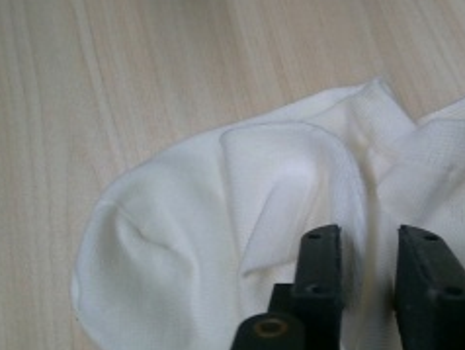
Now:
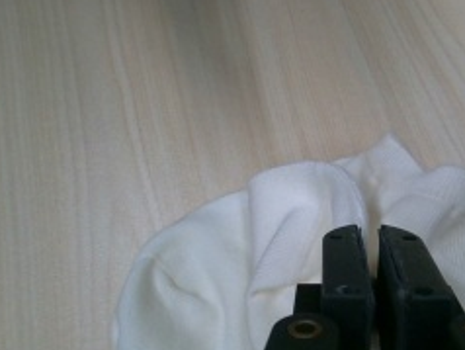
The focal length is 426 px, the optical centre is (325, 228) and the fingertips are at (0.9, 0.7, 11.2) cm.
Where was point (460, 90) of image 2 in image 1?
[457, 8]
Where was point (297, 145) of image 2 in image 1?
[273, 73]
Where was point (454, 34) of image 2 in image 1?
out of view
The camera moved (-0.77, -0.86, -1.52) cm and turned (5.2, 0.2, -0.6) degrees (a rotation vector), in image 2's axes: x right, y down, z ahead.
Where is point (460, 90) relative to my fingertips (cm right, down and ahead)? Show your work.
Same point in image 1: (457, 8)
Lens distortion: small
With the camera's turn undone = (457, 8) rotated by (-5.2, -0.2, 0.6) degrees = (452, 56)
Shift in y = 56 - 90 = -34 px
Pixels from centre = 56 - 228 = -172 px
Depth = (focal length · move down - pixels from centre · move ahead) / shift = (426 · (-0.86) - (-172) · (-1.52)) / (-34) = (-366.36 - 261.44) / (-34) = -627.8 / (-34) = 18.5 cm
Right of the camera = (x - centre x) · depth / focal length = (460 - 325) · 18.5 / 426 = 5.9 cm
Down from the camera = (y - centre y) · depth / focal length = (90 - 228) · 18.5 / 426 = -6.0 cm
Offset = (right, down, depth) - fingertips = (5.9, -6.0, 18.5) - (0.9, 0.7, 11.2) = (5.0, -6.7, 7.3) cm
Would the fingertips close on that exact spot? no
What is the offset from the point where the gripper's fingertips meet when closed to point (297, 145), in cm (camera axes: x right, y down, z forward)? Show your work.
Same point in image 1: (273, 73)
Lens distortion: small
With the camera's turn undone = (273, 73) rotated by (-5.2, -0.2, 0.6) degrees = (274, 115)
Shift in y = 115 - 145 = -30 px
Pixels from centre = 115 - 228 = -113 px
Depth = (focal length · move down - pixels from centre · move ahead) / shift = (426 · (-0.86) - (-113) · (-1.52)) / (-30) = (-366.36 - 171.76) / (-30) = -538.12 / (-30) = 17.9 cm
Right of the camera = (x - centre x) · depth / focal length = (297 - 325) · 17.9 / 426 = -1.2 cm
Down from the camera = (y - centre y) · depth / focal length = (145 - 228) · 17.9 / 426 = -3.5 cm
Offset = (right, down, depth) - fingertips = (-1.2, -3.5, 17.9) - (0.9, 0.7, 11.2) = (-2.1, -4.2, 6.7) cm
Would the fingertips close on that exact spot? no
